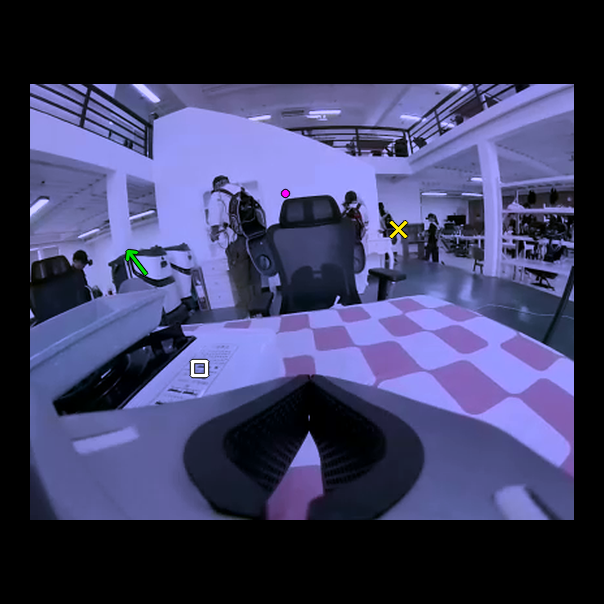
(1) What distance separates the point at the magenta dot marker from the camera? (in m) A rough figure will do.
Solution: Depth: 3.0 metres.
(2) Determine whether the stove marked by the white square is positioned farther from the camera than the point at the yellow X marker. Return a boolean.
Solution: False
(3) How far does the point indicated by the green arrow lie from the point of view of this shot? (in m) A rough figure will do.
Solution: I'd estimate 2.4 metres.
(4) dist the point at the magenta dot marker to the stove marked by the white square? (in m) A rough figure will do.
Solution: Estimated: 3.3 metres.
